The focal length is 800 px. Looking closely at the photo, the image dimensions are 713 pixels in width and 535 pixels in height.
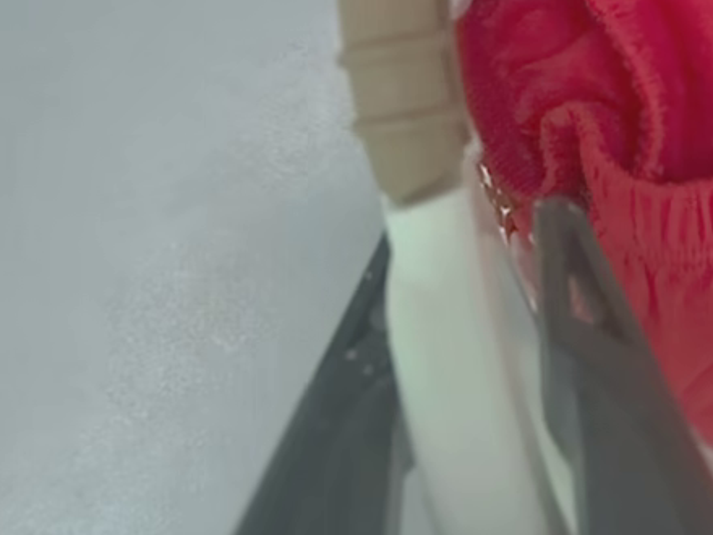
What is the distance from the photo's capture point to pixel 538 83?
0.621 feet

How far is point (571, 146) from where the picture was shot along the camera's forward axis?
18.1 cm

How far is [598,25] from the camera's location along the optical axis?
173 mm

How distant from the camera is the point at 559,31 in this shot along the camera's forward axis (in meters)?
0.18

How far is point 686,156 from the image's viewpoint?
0.562ft

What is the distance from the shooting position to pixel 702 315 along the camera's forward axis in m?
0.16

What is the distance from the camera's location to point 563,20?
183 mm

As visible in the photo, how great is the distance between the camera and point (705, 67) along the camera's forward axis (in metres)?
0.17

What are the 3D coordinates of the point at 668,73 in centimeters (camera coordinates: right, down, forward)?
(7.1, -4.4, 17.1)

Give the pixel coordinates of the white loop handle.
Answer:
[457,378]
